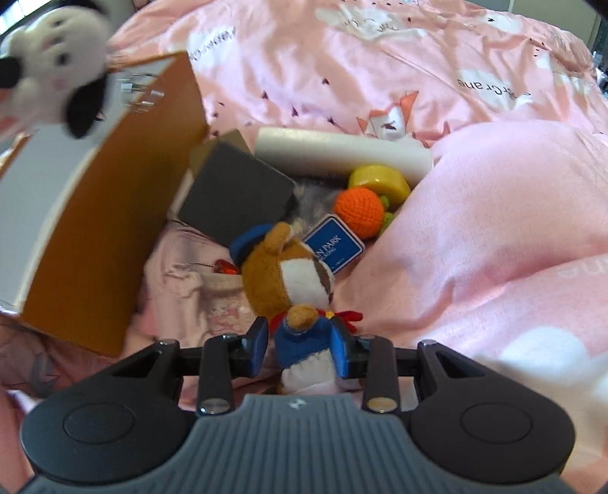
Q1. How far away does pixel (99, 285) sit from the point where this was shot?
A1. 17.6 cm.

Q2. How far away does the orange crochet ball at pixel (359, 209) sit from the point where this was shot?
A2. 21.5 cm.

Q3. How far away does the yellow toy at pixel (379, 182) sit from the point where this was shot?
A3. 22.4 cm.

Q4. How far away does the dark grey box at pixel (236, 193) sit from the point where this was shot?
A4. 21.0 cm.

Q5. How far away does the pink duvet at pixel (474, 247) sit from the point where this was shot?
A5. 15.1 cm.

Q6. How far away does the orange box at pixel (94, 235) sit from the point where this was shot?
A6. 16.7 cm.

